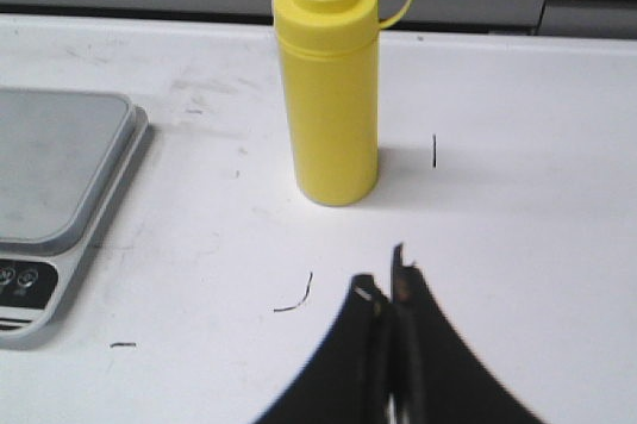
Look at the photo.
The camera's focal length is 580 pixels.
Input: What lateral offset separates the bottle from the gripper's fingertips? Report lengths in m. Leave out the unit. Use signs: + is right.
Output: -0.032
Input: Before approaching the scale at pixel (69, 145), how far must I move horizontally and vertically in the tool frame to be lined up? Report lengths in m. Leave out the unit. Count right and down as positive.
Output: -0.227, 0.072
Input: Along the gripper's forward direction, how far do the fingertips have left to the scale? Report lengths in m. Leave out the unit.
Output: 0.302
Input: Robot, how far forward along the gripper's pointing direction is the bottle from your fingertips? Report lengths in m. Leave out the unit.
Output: 0.226
